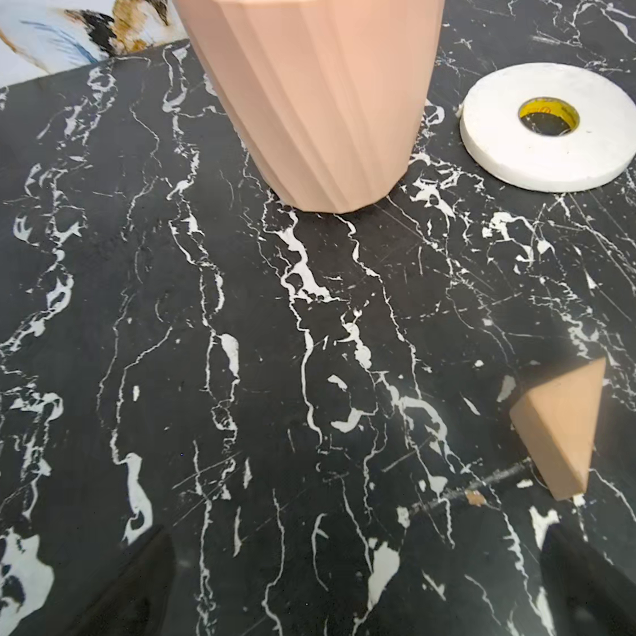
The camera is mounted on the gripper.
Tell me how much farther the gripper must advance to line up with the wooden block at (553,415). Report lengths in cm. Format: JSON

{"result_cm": 6.1}

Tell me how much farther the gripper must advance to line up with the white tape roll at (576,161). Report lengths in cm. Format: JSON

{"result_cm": 20.3}

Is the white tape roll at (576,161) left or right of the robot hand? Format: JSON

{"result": "right"}

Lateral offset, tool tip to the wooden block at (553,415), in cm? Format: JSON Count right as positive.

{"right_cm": 7.9}

